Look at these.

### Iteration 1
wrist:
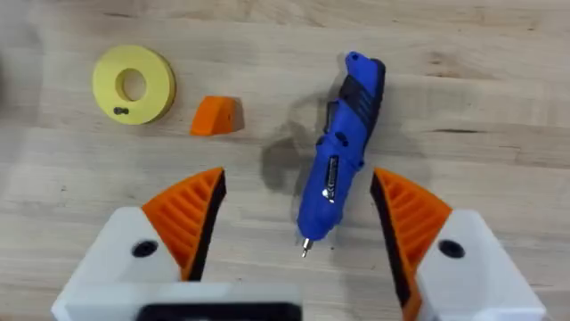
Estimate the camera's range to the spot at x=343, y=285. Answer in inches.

15.7


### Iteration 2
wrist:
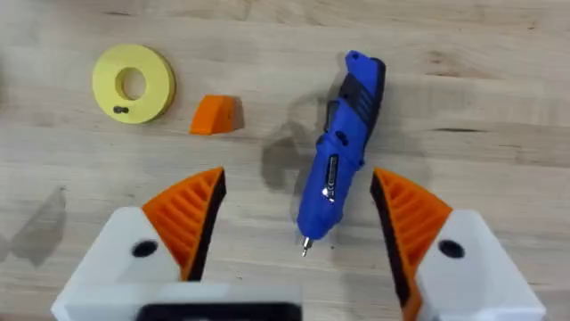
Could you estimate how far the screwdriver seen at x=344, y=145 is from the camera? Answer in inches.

13.3


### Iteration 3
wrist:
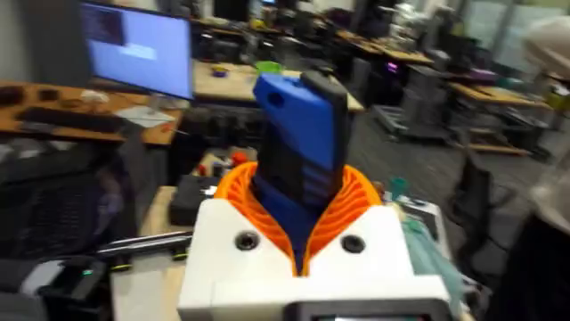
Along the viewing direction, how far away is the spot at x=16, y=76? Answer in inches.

113.3

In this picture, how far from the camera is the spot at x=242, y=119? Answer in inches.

132.5

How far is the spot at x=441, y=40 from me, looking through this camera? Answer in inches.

191.6

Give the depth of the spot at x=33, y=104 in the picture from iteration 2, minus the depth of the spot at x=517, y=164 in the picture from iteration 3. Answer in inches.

-139.9

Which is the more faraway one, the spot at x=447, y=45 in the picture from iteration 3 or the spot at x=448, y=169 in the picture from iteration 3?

spot at x=447, y=45 in the picture from iteration 3

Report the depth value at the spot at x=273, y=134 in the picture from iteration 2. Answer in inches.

15.0

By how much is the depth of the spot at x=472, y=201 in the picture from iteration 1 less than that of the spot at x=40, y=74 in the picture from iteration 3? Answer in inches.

110.7

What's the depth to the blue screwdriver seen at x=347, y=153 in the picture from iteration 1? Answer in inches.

13.4

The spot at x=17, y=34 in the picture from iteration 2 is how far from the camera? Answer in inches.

15.1

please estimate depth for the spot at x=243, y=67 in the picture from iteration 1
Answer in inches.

14.8

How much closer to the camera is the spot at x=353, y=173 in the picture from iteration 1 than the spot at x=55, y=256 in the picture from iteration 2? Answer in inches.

2.6

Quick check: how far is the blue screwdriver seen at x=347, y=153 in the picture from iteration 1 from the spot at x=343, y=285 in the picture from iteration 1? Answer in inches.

6.8

